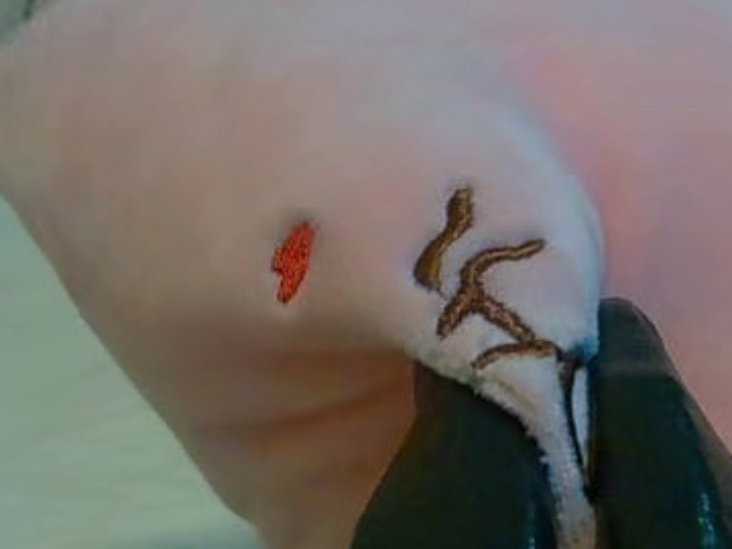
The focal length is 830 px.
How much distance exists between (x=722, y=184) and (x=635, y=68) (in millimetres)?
26

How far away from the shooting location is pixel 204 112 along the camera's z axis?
0.13 m

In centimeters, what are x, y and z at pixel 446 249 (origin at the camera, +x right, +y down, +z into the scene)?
(0.8, -0.2, 7.9)

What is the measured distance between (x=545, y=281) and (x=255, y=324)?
0.139 feet

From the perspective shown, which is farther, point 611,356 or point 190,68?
point 190,68

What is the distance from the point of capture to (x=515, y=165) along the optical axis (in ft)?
0.28

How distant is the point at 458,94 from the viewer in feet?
0.34

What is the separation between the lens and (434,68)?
0.372ft

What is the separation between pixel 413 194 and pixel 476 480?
1.31 inches

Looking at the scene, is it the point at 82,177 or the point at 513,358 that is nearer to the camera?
the point at 513,358

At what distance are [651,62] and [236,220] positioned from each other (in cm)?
7.4

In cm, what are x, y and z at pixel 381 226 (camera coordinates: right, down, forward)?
(0.2, -0.5, 8.5)

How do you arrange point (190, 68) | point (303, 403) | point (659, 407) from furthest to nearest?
point (190, 68) > point (303, 403) > point (659, 407)

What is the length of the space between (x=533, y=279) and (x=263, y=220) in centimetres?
4.0

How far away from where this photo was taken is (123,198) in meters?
0.15

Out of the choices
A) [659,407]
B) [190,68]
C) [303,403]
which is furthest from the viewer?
[190,68]

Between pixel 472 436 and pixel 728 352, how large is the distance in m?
0.05

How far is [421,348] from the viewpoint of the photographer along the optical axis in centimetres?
7.5

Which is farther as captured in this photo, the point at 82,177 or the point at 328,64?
the point at 82,177

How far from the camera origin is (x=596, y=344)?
0.07 meters

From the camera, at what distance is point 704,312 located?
107 millimetres

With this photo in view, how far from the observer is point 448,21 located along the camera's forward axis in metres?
0.14

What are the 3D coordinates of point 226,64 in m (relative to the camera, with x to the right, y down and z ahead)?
(-0.023, -0.035, 0.142)
